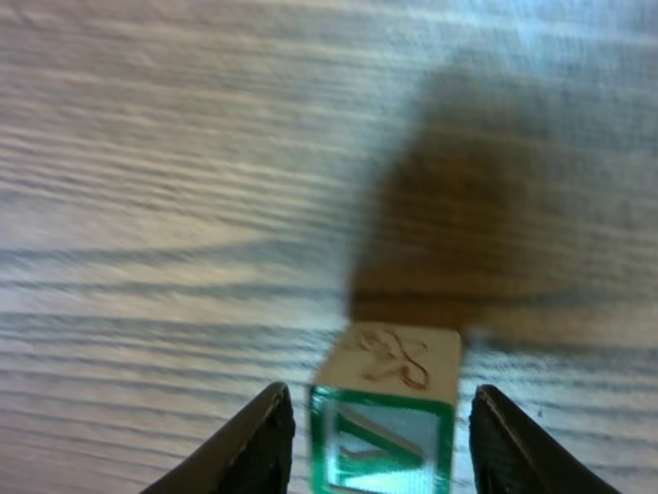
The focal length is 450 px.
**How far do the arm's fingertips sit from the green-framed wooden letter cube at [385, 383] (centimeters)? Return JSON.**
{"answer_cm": 0.8}

